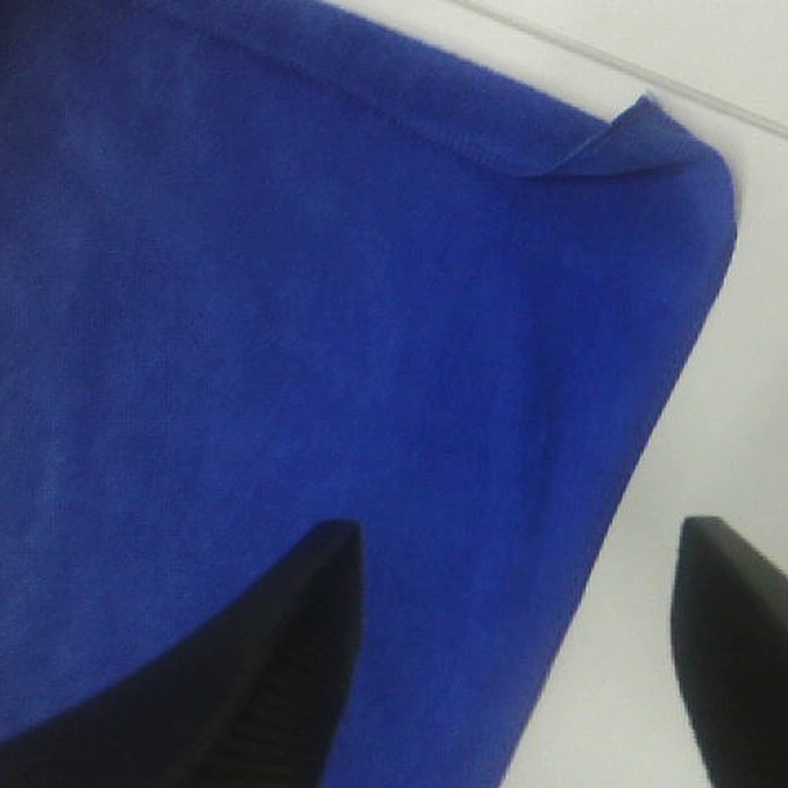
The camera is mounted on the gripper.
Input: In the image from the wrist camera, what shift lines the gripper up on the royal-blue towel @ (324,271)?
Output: left 62 mm / up 2 mm
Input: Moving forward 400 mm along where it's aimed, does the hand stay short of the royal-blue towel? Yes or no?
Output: no
